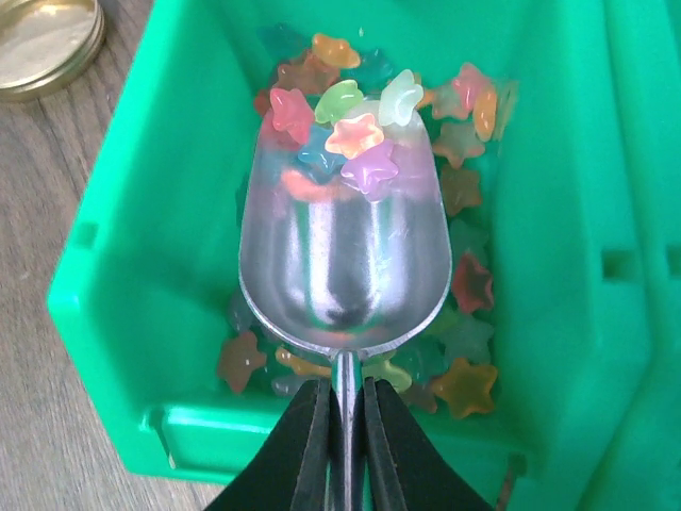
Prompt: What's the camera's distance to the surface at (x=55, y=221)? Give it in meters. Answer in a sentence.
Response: From where the picture was taken, the surface at (x=55, y=221) is about 0.193 m away.

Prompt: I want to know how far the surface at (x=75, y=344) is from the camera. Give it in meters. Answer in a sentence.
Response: Seen from the camera, the surface at (x=75, y=344) lies at a depth of 0.092 m.

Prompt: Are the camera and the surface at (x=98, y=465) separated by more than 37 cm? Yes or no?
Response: No

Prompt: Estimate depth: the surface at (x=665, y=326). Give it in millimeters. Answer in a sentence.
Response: The surface at (x=665, y=326) is at a depth of 72 mm.

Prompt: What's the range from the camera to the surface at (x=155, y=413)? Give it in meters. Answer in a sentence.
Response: The estimated depth of the surface at (x=155, y=413) from the camera is 0.110 m.

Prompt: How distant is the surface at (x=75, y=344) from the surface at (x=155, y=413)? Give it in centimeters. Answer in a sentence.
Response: In the real scene, the surface at (x=155, y=413) and the surface at (x=75, y=344) are separated by 3.0 cm, point to point.

